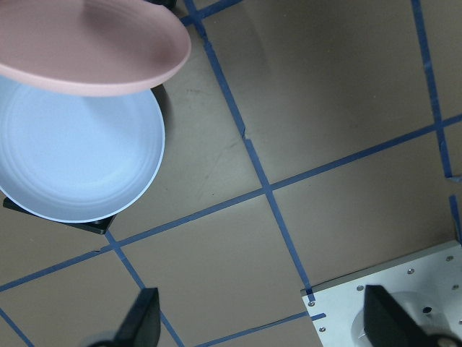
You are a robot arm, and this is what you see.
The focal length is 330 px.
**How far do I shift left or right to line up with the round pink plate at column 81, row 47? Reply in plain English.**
I'd say 13.5 centimetres left.

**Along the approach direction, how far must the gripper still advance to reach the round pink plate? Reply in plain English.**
I'd say 12.5 centimetres.

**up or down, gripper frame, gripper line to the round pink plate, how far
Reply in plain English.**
Go 14.8 centimetres up.

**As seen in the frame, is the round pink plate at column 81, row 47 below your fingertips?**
No.

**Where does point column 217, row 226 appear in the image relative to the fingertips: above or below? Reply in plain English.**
Point column 217, row 226 appears above the fingertips in the image.

